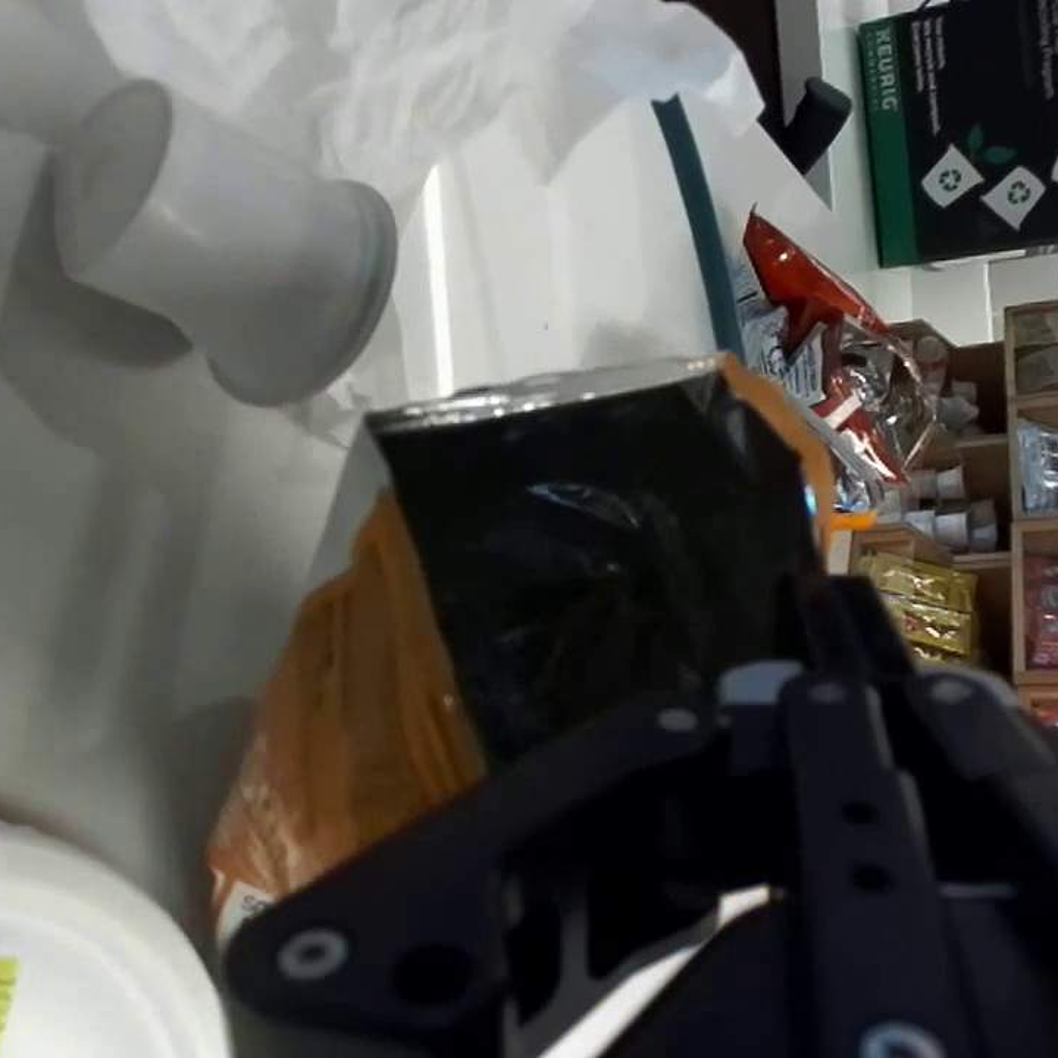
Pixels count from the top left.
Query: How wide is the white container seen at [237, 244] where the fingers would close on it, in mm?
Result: about 35 mm
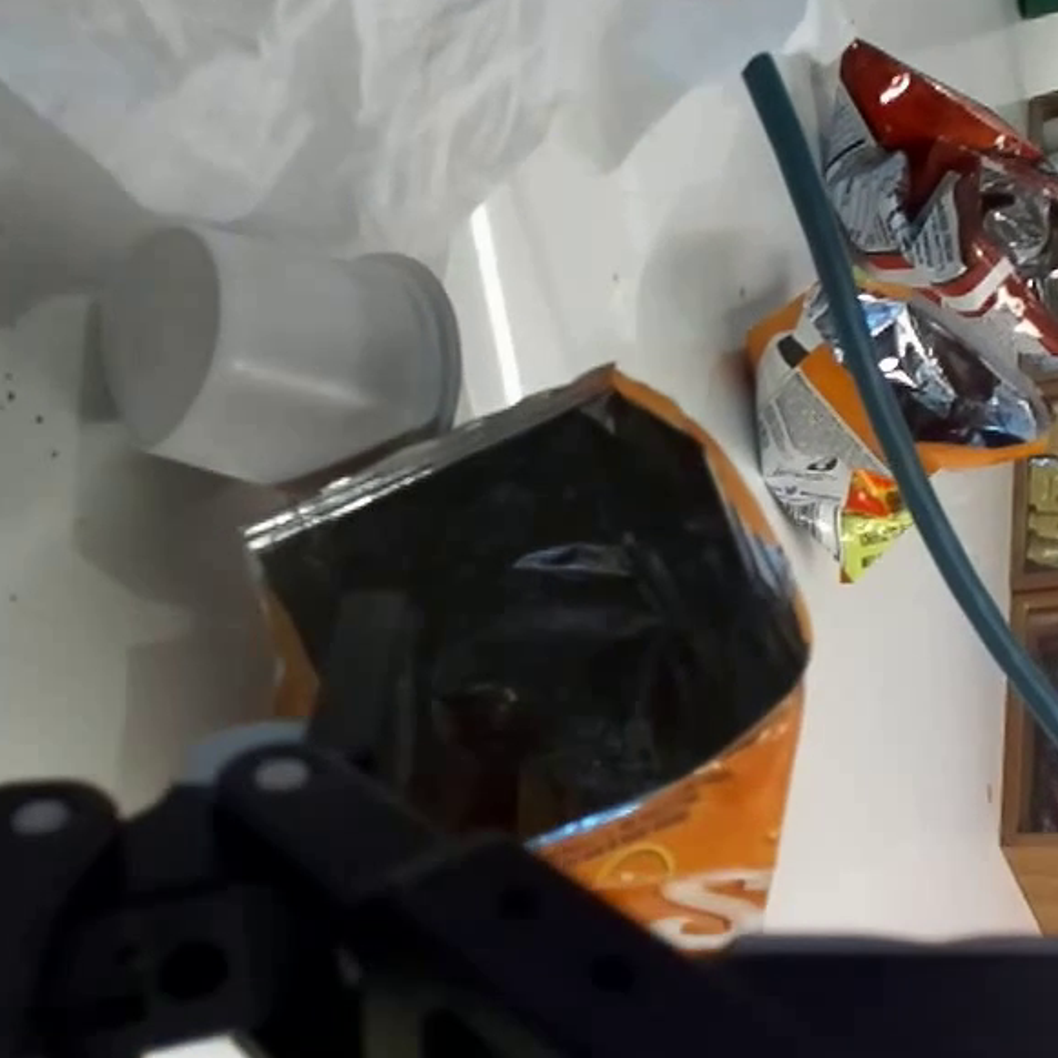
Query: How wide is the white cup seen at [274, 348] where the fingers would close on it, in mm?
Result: about 38 mm
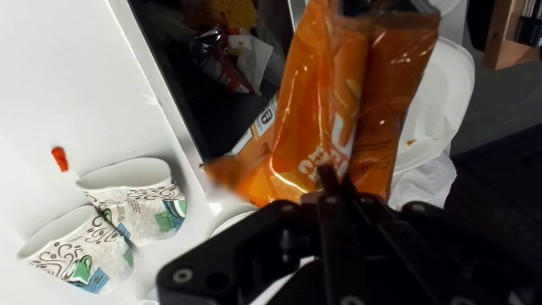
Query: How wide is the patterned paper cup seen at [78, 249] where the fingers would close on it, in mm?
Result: about 114 mm
